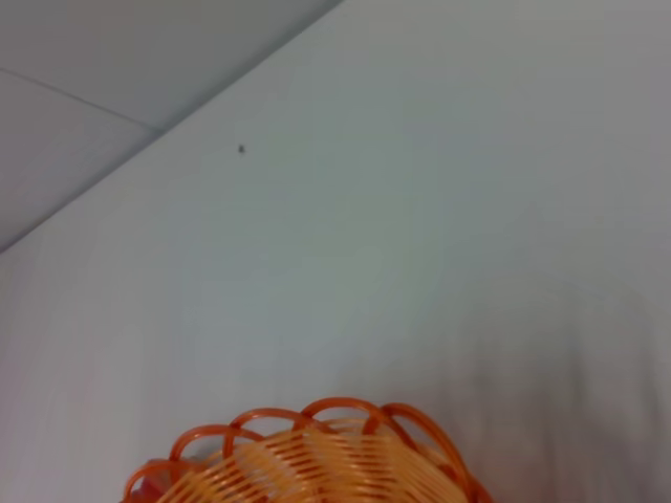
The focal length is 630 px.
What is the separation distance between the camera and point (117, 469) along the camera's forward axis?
436mm

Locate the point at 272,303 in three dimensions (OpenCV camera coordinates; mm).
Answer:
(-39, 28, 353)

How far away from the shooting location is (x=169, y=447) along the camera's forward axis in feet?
1.298

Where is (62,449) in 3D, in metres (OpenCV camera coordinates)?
(-0.224, 0.157, 0.513)

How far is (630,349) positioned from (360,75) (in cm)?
20.4

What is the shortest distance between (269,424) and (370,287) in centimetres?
9.3

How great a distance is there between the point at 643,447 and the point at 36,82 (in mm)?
437

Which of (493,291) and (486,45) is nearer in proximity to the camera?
(493,291)

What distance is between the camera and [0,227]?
27.61 inches

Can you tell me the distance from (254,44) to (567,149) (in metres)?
0.242

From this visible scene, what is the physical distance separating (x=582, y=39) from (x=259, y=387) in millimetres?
228

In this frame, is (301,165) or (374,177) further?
(301,165)

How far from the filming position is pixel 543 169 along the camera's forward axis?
9.66 inches

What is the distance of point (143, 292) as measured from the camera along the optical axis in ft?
1.554

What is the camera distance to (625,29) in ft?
0.769

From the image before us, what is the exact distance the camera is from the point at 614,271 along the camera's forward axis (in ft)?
0.707

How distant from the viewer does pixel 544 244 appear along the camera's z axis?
9.34 inches

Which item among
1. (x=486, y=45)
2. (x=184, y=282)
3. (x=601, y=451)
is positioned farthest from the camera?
(x=184, y=282)

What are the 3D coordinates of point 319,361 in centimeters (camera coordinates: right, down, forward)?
(-1.1, 5.3, 31.3)

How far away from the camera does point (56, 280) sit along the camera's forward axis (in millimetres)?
616

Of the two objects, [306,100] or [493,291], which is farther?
[306,100]

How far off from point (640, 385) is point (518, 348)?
0.045 metres

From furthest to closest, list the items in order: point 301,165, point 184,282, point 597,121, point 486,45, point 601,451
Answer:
point 184,282
point 301,165
point 486,45
point 597,121
point 601,451
